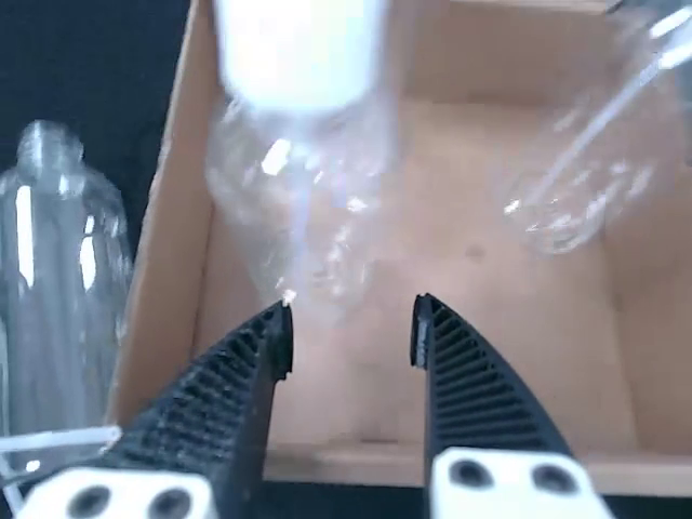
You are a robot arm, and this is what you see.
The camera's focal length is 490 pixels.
Q1. Camera distance of the box floor at [465, 281] in inches? No need to be exact. Answer in JSON.
A1. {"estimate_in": 7}

Q2. Depth reading at the spot at [484, 281] in inches? No need to be exact. Answer in JSON.
A2. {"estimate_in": 7}

Q3. Depth reading at the spot at [555, 316] in inches? No need to be exact. Answer in JSON.
A3. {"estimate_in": 7}

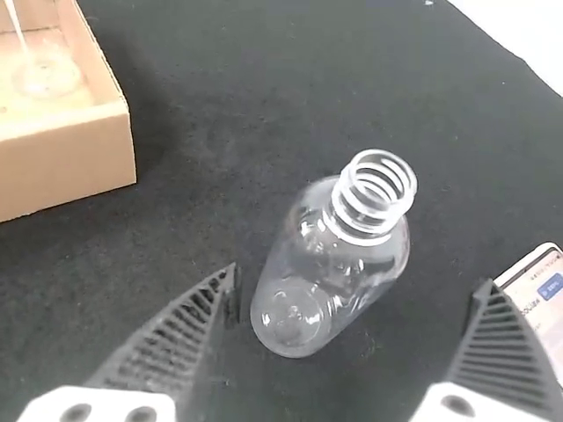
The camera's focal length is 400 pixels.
Q4. Camera distance of the spot at [266, 90] in inches? No need to be exact. Answer in JSON.
A4. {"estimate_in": 11}

Q5. Depth reading at the white card at [538, 284] in inches? No need to be exact. Answer in JSON.
A5. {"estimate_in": 9}

Q6. Depth reading at the spot at [81, 103] in inches? No need to be exact. Answer in JSON.
A6. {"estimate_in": 9}

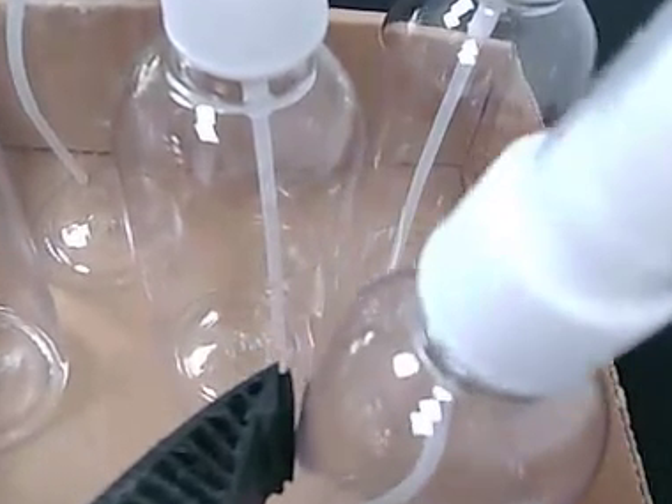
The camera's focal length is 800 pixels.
Q7. Camera distance of the spot at [45, 262] in inches? No need to be exact. Answer in JSON.
A7. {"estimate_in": 9}

Q8. Depth reading at the spot at [664, 457] in inches? No need to be exact. Answer in JSON.
A8. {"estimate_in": 8}

Q9. Depth reading at the spot at [607, 53] in inches? No need to be exact. Answer in JSON.
A9. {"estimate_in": 12}

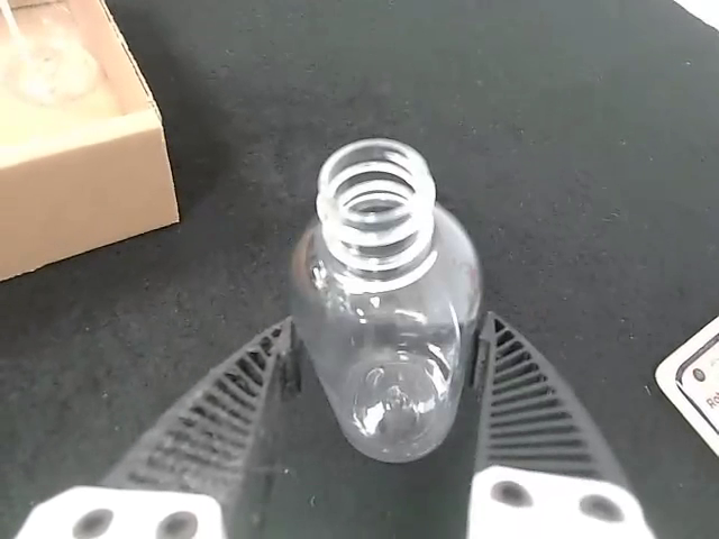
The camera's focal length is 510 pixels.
Q10. Camera distance of the white card at [697, 383] in inches? No need to be exact. Answer in JSON.
A10. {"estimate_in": 8}

Q11. Depth reading at the spot at [149, 288] in inches? No need to be exact. Answer in JSON.
A11. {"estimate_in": 7}

Q12. Depth reading at the spot at [583, 138] in inches? No need to be exact. Answer in JSON.
A12. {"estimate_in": 10}

